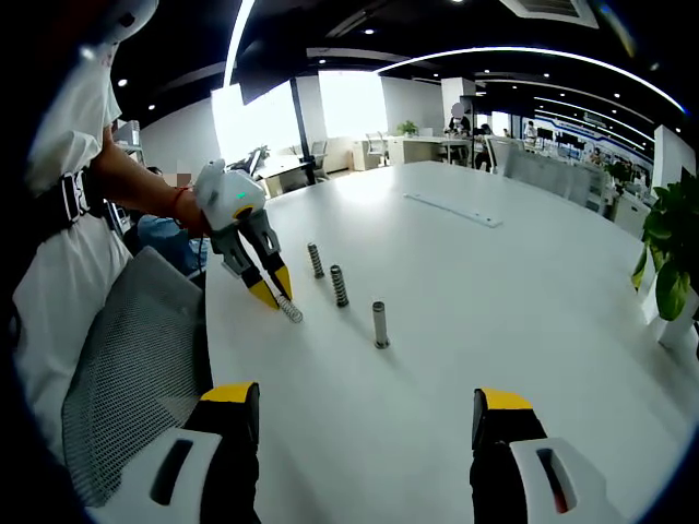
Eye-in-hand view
Find a loose spring and give the pixel. -> (292, 311)
I want to know how far the point at (193, 397) is from the point at (345, 318). -> 22.1 centimetres
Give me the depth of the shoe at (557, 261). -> No shoe in view, so I can't say.
